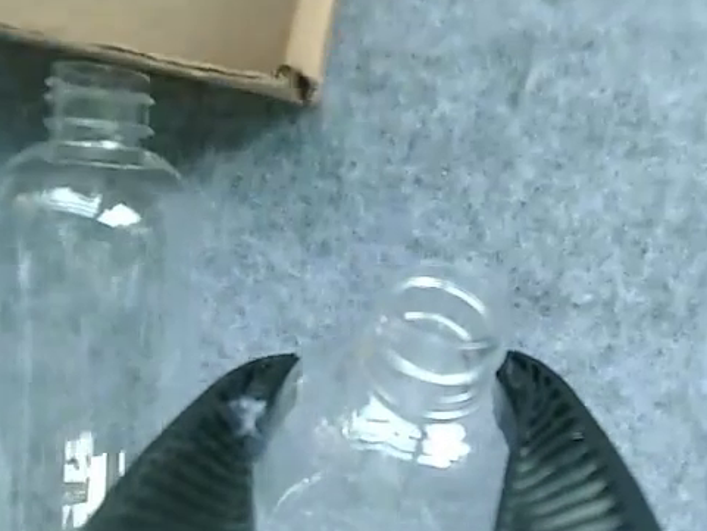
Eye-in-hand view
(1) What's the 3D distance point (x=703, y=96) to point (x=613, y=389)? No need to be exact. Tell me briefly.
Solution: Straight-line distance, point (x=703, y=96) to point (x=613, y=389): 8 cm.
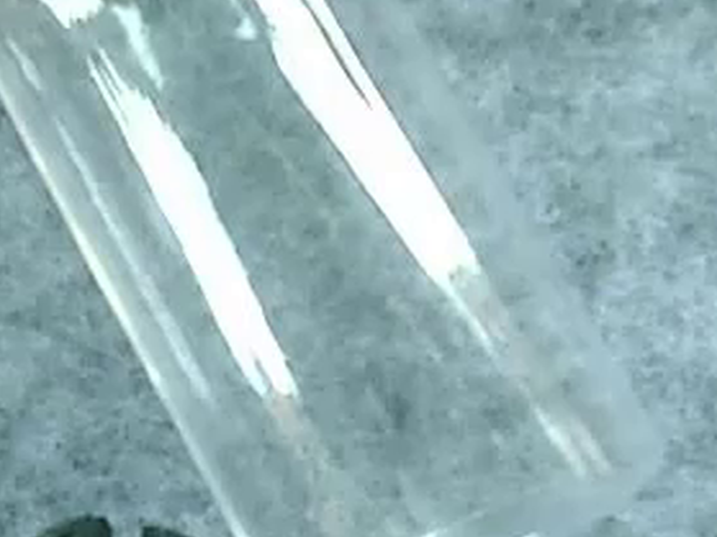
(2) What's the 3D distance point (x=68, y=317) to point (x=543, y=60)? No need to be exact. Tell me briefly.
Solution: Straight-line distance, point (x=68, y=317) to point (x=543, y=60): 7 cm.
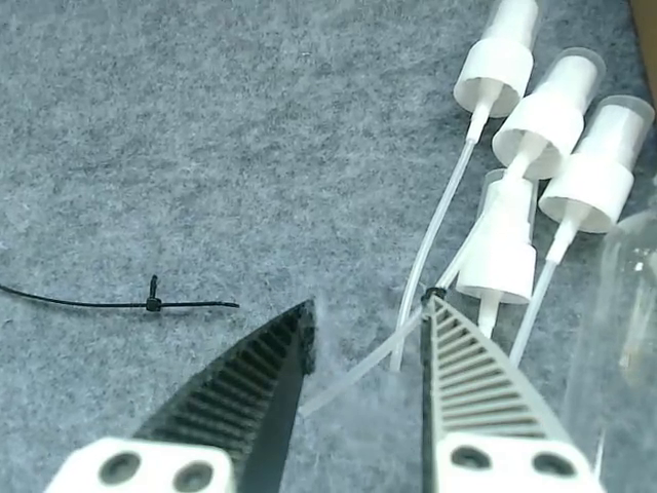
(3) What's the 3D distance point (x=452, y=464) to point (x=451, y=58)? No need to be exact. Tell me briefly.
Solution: Straight-line distance, point (x=452, y=464) to point (x=451, y=58): 15 cm.
